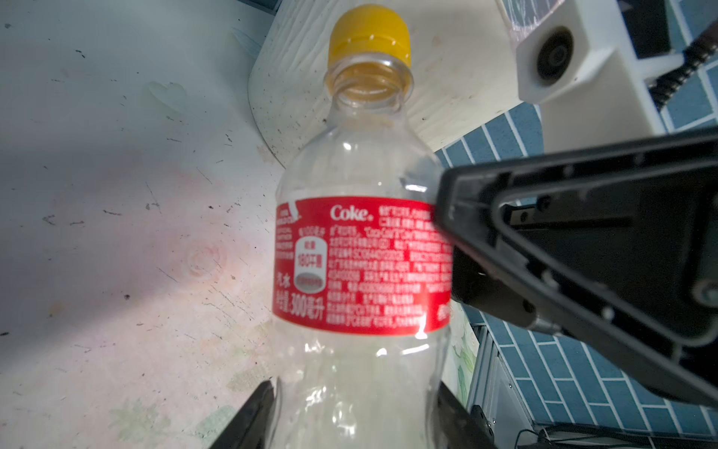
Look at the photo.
(1) If you measured from the camera, would the bottle at [362, 265] or the bin at [446, 97] be closer?
Solution: the bottle
(2) dist the surface at [177, 338] to the bottle at [362, 265]?
Solution: 197 mm
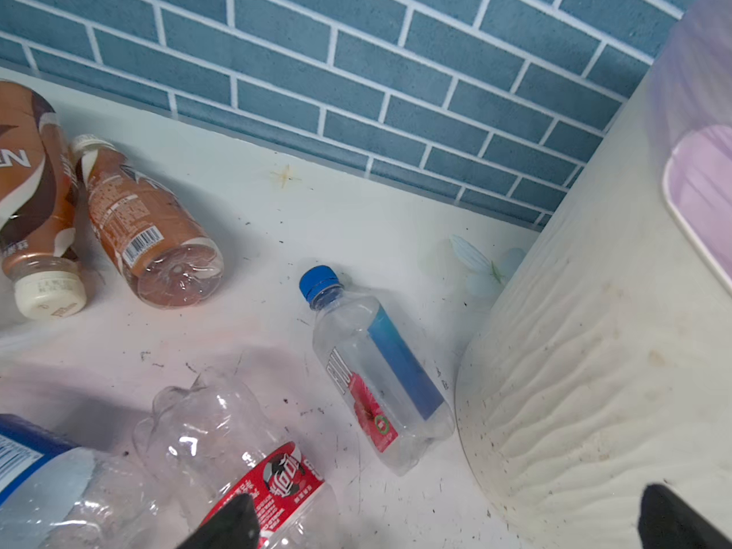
(3) If you measured from the camera, would the bin at [629, 373] or the blue-capped bottle at [379, 367] be closer?
Solution: the bin
(4) dist the bin at [629, 373] to the blue-capped bottle at [379, 367]?
Solution: 162 mm
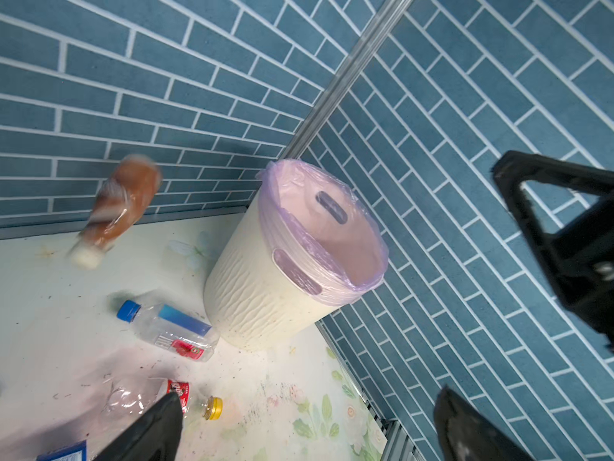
(5) If you measured from the camera, would the bin at [259, 287] or the surface at [591, 187] be closer?
Solution: the surface at [591, 187]
(6) dist the surface at [317, 211] to the bin at [259, 287]?
Solution: 220 mm
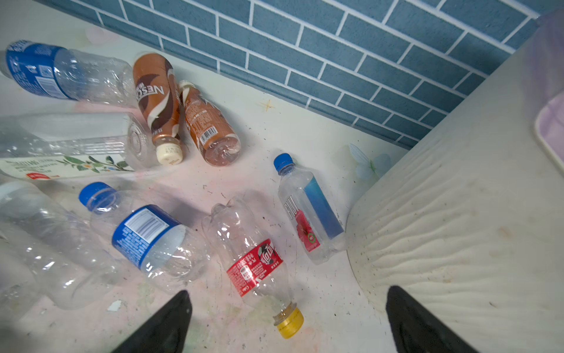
(7) If you measured from the camera, would the yellow cap at [289, 323] or the bin at [457, 214] be closer?
Solution: the bin
(8) dist the small blue-capped bottle at [311, 210] to the yellow cap at [289, 323]?
Solution: 130 mm
